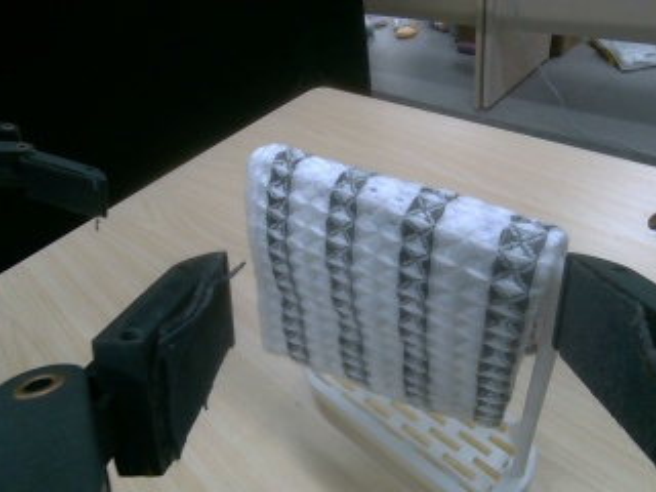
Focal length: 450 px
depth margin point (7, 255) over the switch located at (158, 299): Not in frame.
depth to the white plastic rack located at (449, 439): 28 cm.
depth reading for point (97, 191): 22 cm.
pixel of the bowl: No bowl in view.
